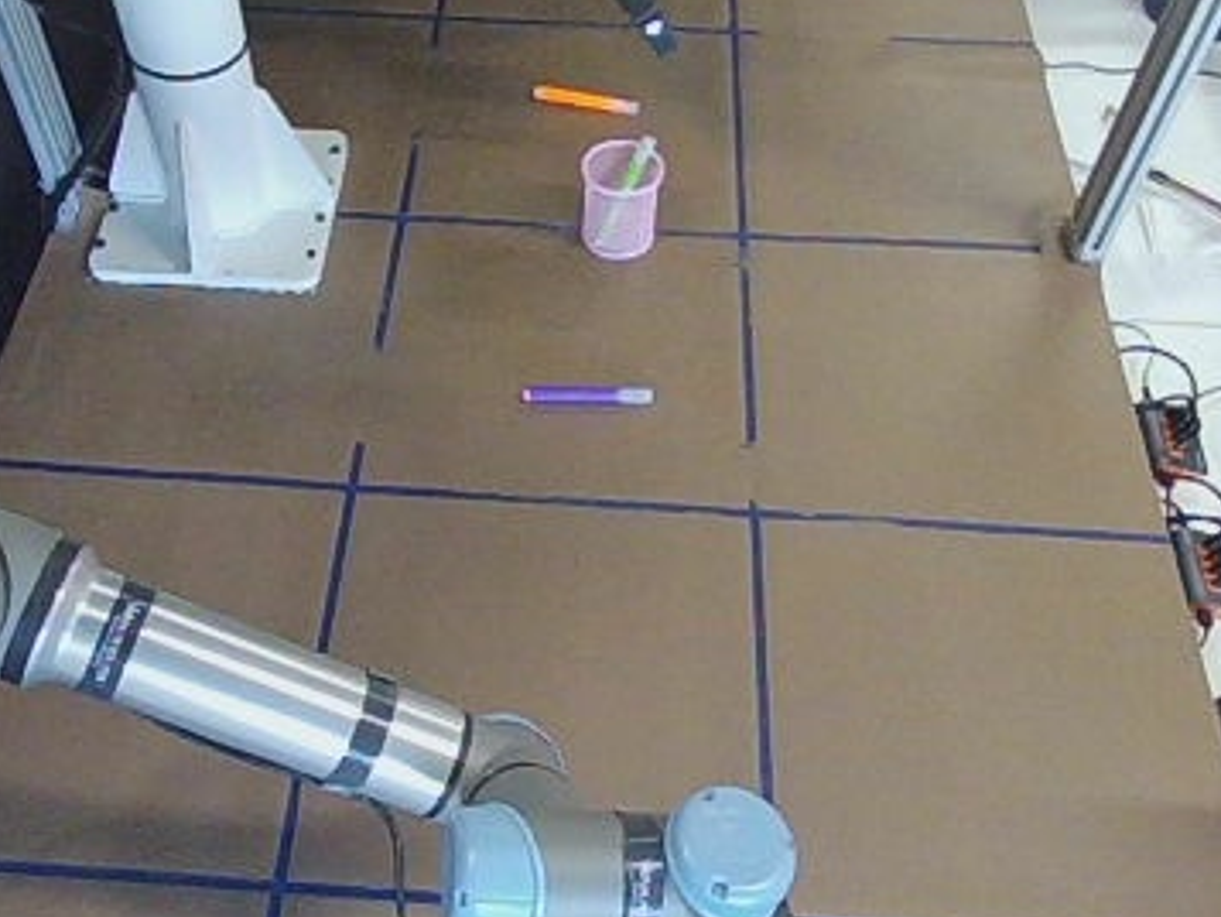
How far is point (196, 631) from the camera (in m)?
0.773
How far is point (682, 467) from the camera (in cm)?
126.8
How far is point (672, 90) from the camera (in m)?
1.623
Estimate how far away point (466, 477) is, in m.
1.262
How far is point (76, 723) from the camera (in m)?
1.105
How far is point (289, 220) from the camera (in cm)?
145.3
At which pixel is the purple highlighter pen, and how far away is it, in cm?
(531, 395), 131.8 cm
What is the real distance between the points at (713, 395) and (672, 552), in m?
0.207
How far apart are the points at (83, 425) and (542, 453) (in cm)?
47.3
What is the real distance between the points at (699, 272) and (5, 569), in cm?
93.0
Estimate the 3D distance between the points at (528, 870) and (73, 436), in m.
0.811
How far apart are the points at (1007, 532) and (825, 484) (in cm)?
17.8
